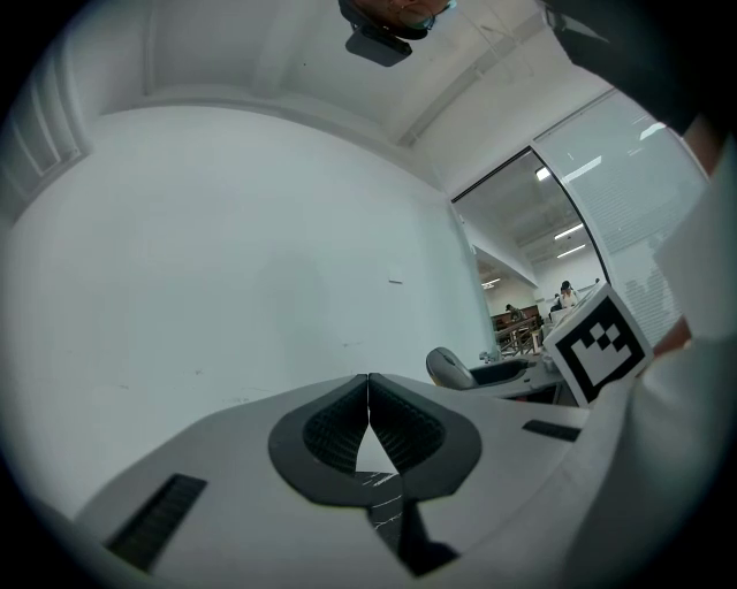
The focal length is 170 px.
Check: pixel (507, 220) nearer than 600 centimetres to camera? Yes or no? yes
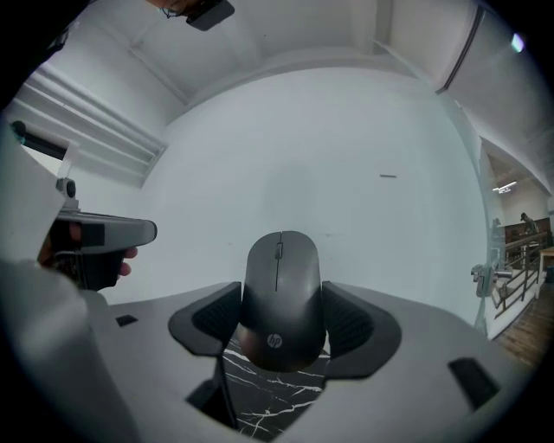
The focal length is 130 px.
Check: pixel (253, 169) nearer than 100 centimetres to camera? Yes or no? yes
